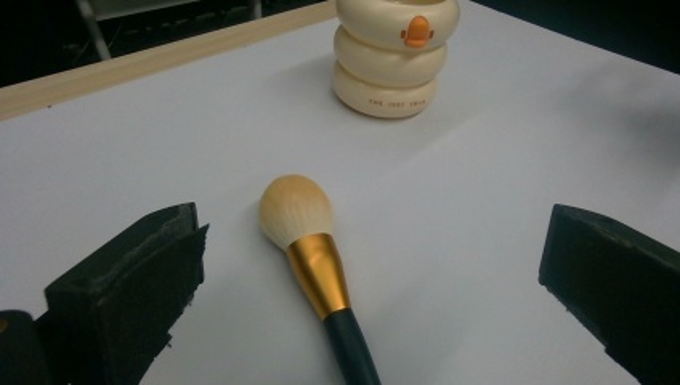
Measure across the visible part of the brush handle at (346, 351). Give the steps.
True size ~ 1.6 cm
Endpoints: (335, 356), (365, 344)
Size in pixels = sqrt((365 - 335)**2 + (356 - 344)**2) = 32 px
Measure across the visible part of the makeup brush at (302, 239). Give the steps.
True size ~ 10.6 cm
Endpoints: (285, 177), (333, 352)
Size in pixels = sqrt((333 - 285)**2 + (352 - 177)**2) = 181 px
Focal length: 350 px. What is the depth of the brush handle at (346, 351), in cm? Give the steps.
Distance = focal length * true size / size in pixels = 350 * 1.6 / 32 = 17.5 cm
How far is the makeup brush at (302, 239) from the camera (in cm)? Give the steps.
Distance = focal length * true size / size in pixels = 350 * 10.6 / 181 = 20.5 cm
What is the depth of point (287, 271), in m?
0.214
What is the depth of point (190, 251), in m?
0.079
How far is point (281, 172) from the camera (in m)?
0.270
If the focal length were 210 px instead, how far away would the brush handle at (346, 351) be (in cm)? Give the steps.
Distance = focal length * true size / size in pixels = 210 * 1.6 / 32 = 10.5 cm
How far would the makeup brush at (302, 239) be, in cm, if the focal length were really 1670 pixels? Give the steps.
Distance = focal length * true size / size in pixels = 1670 * 10.6 / 181 = 97.8 cm
